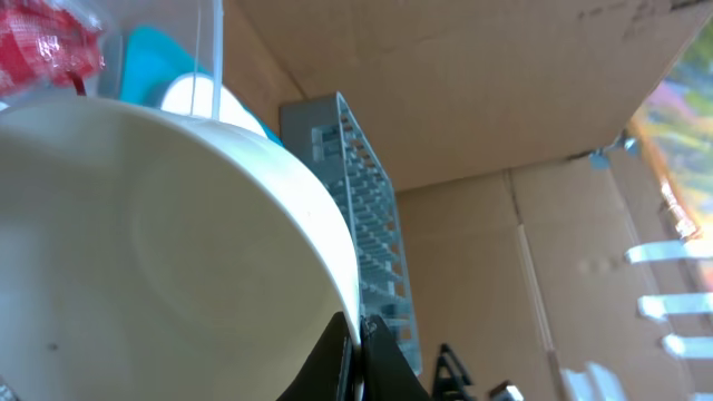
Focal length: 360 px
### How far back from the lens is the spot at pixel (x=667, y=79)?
approximately 114 cm

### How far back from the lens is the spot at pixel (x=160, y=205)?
approximately 13 cm

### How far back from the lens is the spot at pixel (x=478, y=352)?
approximately 106 cm

